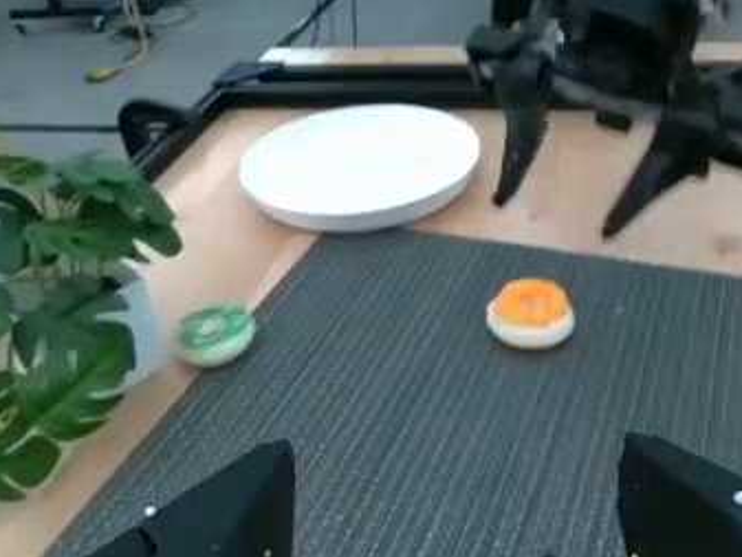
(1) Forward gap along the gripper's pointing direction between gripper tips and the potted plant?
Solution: 214 millimeters
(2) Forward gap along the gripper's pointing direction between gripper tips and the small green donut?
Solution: 305 millimeters
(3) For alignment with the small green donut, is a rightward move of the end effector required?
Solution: no
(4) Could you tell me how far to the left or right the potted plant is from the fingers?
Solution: 187 millimeters to the left
